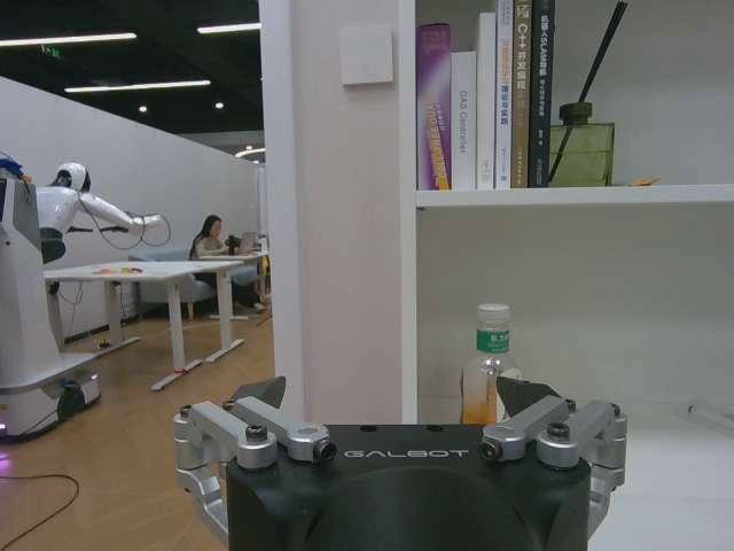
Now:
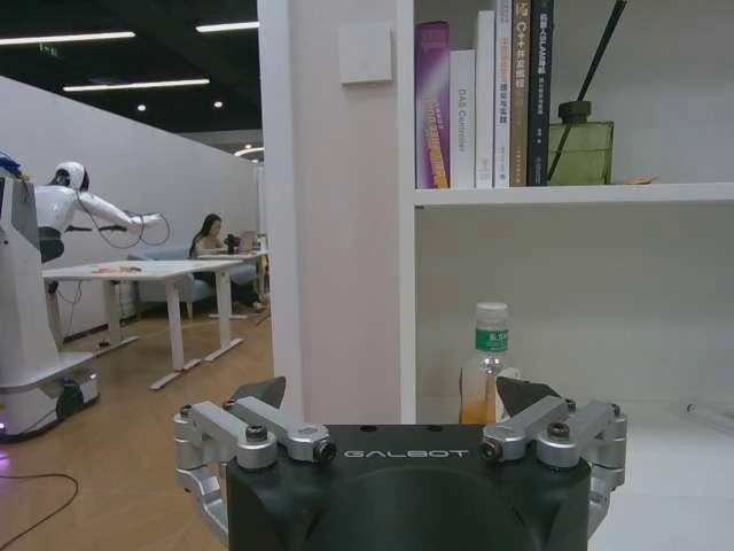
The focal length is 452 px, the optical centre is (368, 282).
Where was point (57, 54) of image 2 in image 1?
[59, 55]
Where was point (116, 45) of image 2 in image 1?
[117, 46]
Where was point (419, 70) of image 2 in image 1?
[420, 71]
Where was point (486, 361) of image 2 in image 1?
[488, 362]
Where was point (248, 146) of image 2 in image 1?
[249, 147]
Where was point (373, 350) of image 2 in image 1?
[374, 351]
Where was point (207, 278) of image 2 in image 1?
[207, 279]
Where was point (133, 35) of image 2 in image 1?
[134, 36]
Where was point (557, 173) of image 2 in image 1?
[558, 175]
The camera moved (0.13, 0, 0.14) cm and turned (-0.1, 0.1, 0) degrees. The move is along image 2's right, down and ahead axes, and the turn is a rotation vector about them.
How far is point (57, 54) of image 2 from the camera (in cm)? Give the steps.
Same point in image 1: (59, 55)
Lens distortion: small
Without the rotation = (59, 55) rotated by (0.1, -0.1, 0) degrees = (58, 54)
Parallax in x = 58 − 57 = 1 px, too small to triangulate
Depth ≈ 639.9 cm
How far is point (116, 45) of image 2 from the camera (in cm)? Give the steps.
Same point in image 1: (117, 46)
Lens distortion: small
Without the rotation = (117, 46) rotated by (0.1, -0.1, 0) degrees = (116, 45)
Parallax in x = 116 − 116 = 0 px, too small to triangulate
Depth ≈ 640.1 cm
